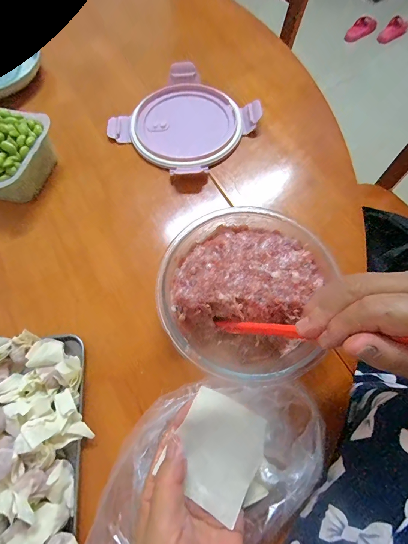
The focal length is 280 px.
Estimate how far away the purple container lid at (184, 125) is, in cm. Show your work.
Edges: (106, 134), (262, 110)
Real size ≈ 23.1 cm
Apparent size = √((262 − 106)² + (134 − 110)²) = 158 px
Distance = focal length × real size ÷ apparent size = 280 × 23.1 ÷ 158 = 40.9 cm
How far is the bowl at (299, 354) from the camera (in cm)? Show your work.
Edges: (156, 275), (340, 275)
Real size ≈ 18.6 cm
Apparent size = 340 − 156 = 184 px
Distance = focal length × real size ÷ apparent size = 280 × 18.6 ÷ 184 = 28.3 cm
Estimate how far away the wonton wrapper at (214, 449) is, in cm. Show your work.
Edges: (238, 402), (194, 502)
Real size ≈ 8.4 cm
Apparent size = √((238 − 194)² + (502 − 402)²) = 109 px
Distance = focal length × real size ÷ apparent size = 280 × 8.4 ÷ 109 = 21.6 cm
